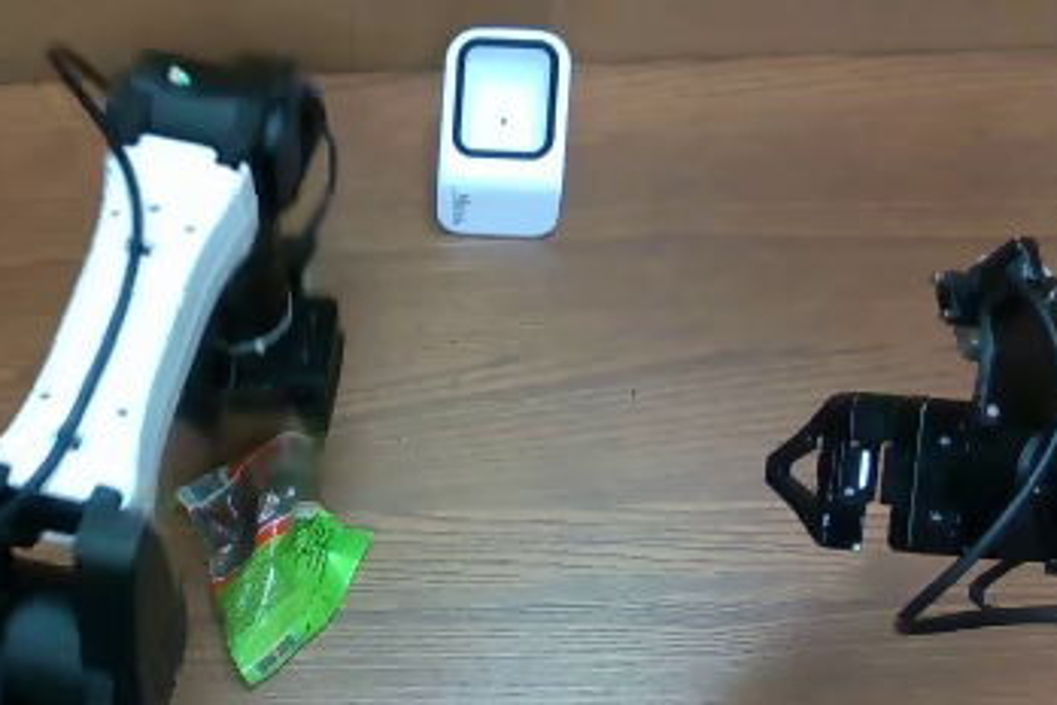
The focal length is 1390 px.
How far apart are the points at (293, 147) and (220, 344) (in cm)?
12.6
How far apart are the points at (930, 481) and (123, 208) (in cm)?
36.0
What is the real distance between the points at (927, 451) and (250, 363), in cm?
34.9
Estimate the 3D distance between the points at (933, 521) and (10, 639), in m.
0.39
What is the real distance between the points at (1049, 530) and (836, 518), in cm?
8.5
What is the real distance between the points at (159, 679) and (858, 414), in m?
0.32
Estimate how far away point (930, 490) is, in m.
0.58
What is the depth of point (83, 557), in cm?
53.0
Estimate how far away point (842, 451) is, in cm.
59.1
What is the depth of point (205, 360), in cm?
76.0
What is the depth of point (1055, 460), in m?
0.55
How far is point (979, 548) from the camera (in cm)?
59.6
